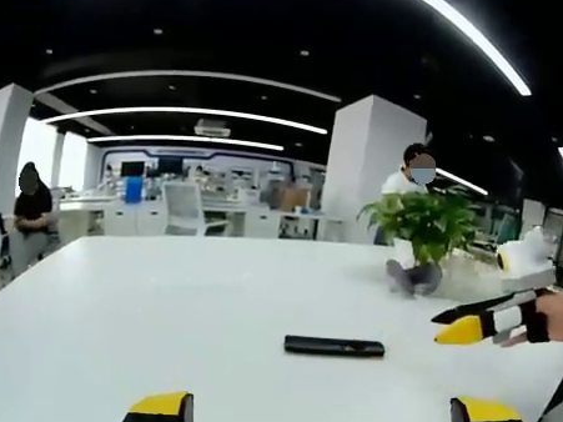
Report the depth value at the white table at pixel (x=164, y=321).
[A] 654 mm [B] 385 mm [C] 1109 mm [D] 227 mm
[B] 385 mm
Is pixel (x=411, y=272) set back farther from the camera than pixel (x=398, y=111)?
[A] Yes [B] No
[B] No
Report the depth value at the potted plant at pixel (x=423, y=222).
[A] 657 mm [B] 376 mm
[A] 657 mm
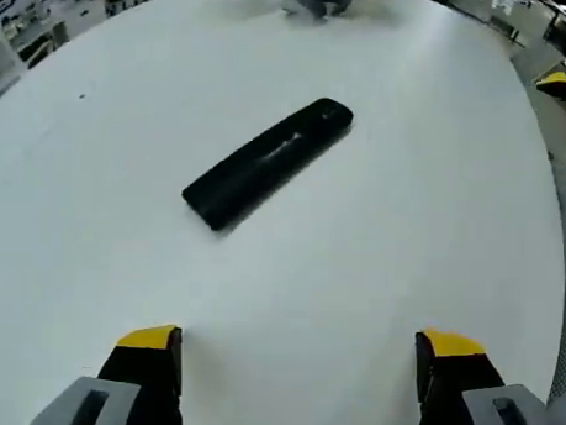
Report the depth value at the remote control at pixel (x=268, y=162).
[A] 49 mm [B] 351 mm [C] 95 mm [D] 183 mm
[D] 183 mm
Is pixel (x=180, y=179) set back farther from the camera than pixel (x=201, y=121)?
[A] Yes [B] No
[B] No
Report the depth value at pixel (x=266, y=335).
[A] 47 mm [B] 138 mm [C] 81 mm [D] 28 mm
[B] 138 mm
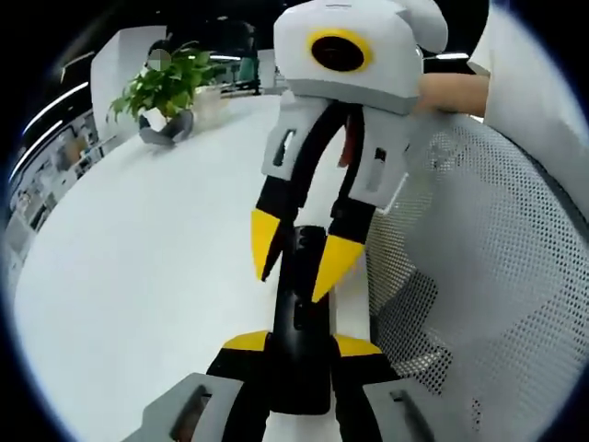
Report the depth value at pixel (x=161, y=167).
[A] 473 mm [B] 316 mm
[B] 316 mm
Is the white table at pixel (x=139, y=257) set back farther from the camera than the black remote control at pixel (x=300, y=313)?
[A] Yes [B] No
[A] Yes
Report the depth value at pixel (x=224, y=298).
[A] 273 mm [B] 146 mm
[B] 146 mm
